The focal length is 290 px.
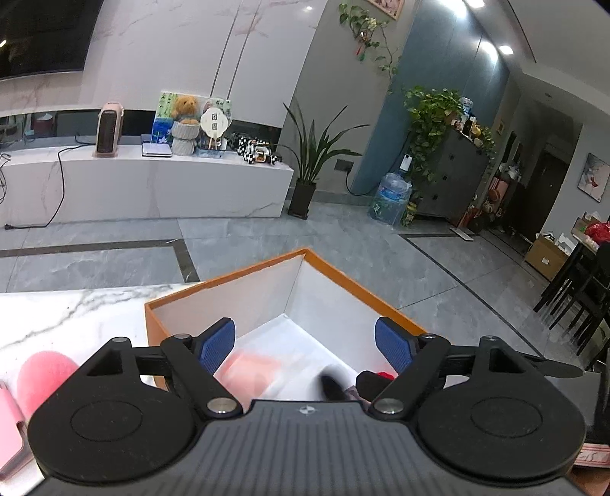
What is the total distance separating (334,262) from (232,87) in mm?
1099

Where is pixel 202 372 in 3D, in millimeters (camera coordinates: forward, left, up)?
(74, 30, -34)

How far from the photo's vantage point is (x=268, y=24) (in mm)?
1173

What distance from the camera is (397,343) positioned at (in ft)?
0.375

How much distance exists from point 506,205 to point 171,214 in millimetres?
5277

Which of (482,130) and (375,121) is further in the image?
(482,130)

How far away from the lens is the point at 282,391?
11.70 inches

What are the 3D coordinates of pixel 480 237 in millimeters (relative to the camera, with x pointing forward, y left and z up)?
(3173, -2239, 217)

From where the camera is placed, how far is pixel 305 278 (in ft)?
1.204

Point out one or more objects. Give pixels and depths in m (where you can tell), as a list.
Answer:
- box (236, 276): 0.273 m
- pink ball (44, 376)
- flat pink case (9, 431)
- marble table (76, 313): 0.271 m

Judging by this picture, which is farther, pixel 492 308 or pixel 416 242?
pixel 416 242

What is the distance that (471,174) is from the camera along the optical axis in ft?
8.502

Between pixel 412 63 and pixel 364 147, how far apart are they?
2.760 ft

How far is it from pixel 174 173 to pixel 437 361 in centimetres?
135.9

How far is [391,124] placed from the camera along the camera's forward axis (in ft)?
6.770

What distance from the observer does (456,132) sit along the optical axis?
81.48 inches

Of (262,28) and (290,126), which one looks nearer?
(262,28)

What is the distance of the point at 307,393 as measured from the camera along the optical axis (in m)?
0.305
